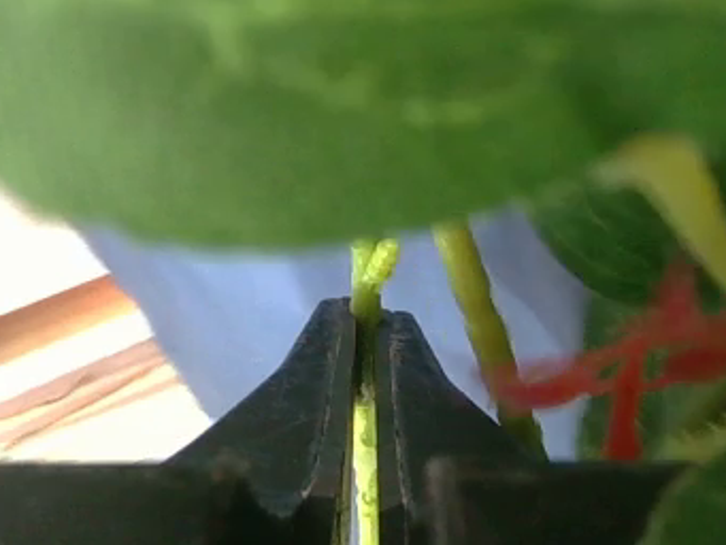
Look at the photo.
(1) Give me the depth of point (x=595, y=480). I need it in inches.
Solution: 1.4 in
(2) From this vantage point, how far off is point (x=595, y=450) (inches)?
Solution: 4.9 in
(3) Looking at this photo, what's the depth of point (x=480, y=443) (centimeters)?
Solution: 8.7 cm
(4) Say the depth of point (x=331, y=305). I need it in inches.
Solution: 5.6 in
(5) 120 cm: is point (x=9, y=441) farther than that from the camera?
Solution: no
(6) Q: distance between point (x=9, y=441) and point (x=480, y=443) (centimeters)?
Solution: 54.2 cm
